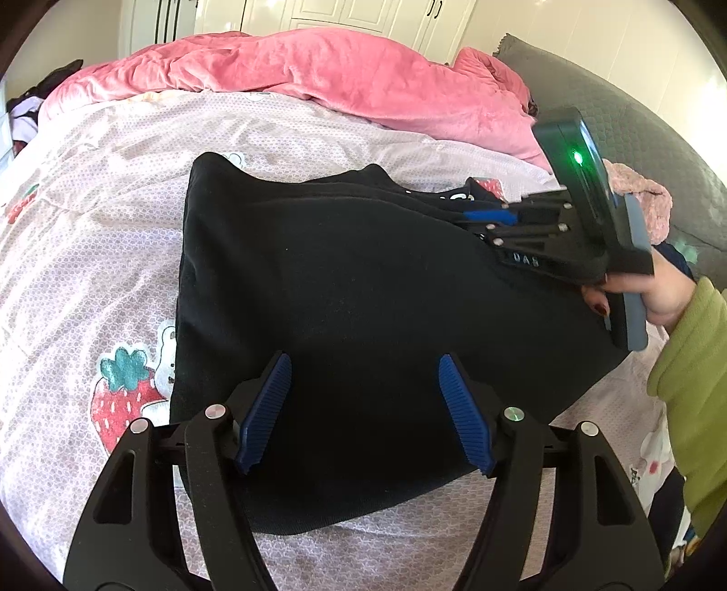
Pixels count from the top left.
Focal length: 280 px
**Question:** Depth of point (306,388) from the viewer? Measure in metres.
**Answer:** That's 0.110 metres.

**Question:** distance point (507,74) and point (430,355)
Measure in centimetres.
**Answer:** Somewhere around 130.9 centimetres.

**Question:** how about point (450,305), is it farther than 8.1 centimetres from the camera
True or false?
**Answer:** True

